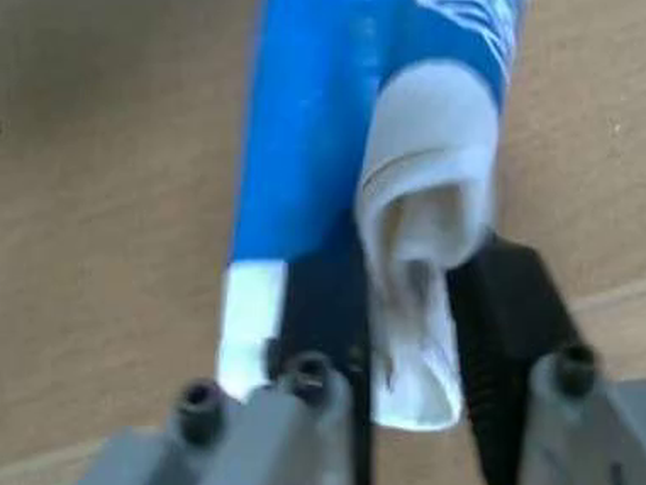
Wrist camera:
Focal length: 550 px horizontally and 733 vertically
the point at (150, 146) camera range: 18.1 centimeters
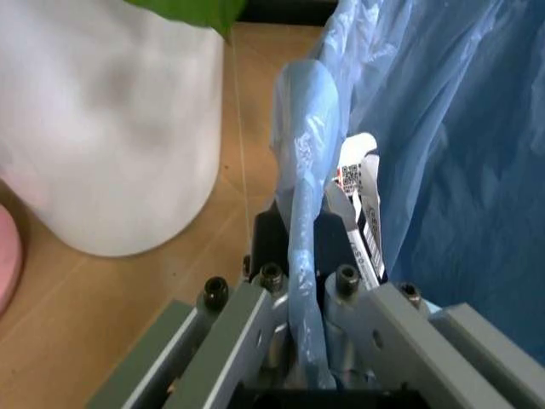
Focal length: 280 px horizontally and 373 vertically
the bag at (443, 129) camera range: 19.1 centimeters
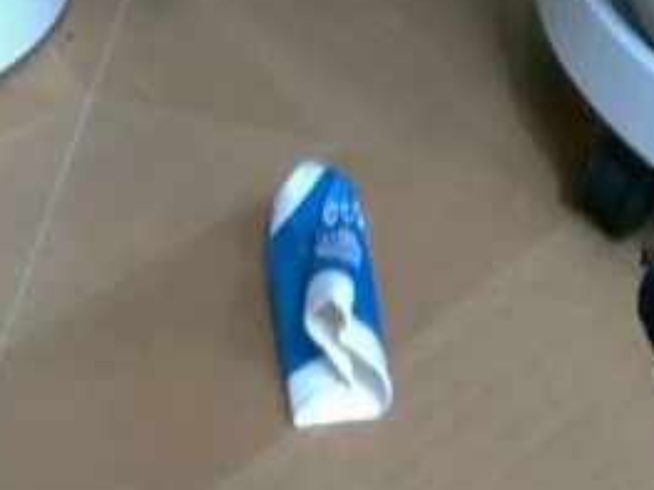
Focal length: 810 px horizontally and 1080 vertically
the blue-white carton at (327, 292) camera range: 46.6 centimeters
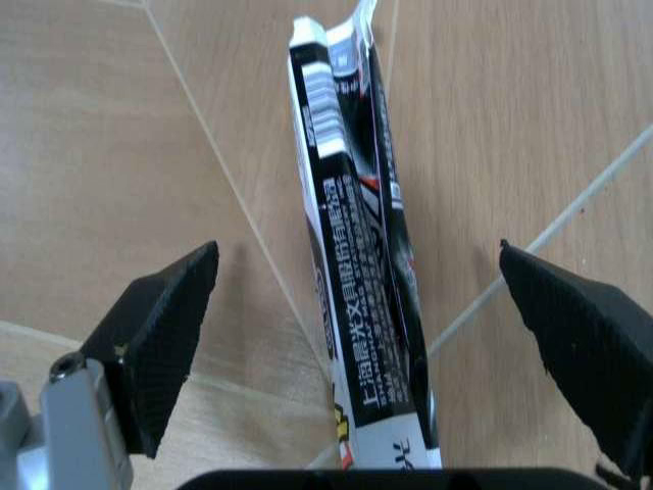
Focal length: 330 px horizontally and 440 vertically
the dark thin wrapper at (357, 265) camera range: 11.7 centimeters
